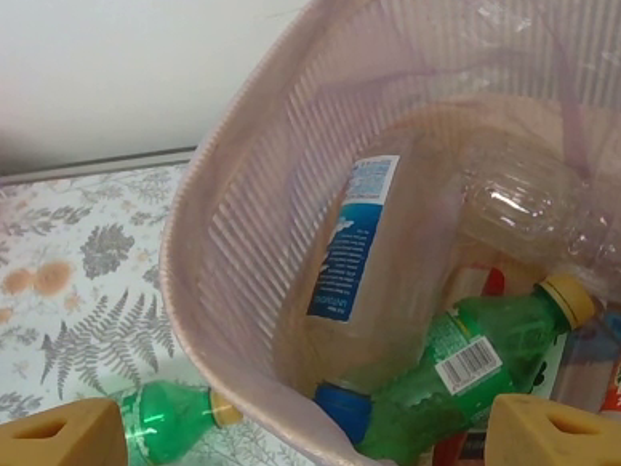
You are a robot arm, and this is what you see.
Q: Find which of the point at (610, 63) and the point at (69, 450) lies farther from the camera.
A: the point at (610, 63)
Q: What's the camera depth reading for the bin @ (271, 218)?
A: approx. 0.291 metres
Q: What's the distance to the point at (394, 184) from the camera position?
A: approx. 0.323 metres
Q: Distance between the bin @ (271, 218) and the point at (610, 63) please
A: approx. 0.186 metres
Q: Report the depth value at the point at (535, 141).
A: approx. 0.375 metres
